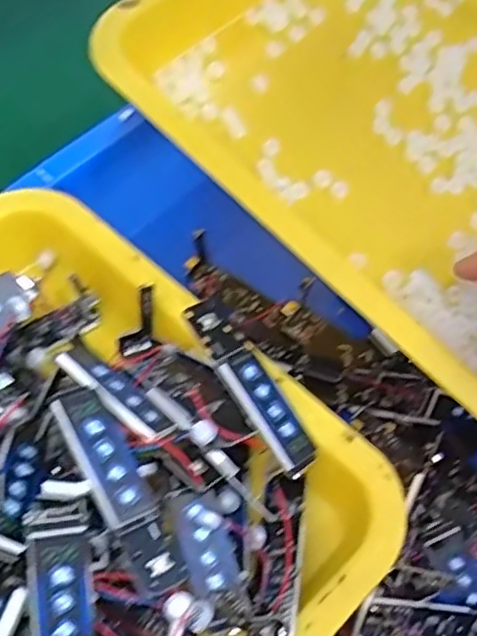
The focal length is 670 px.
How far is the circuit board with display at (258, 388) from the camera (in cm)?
27.0
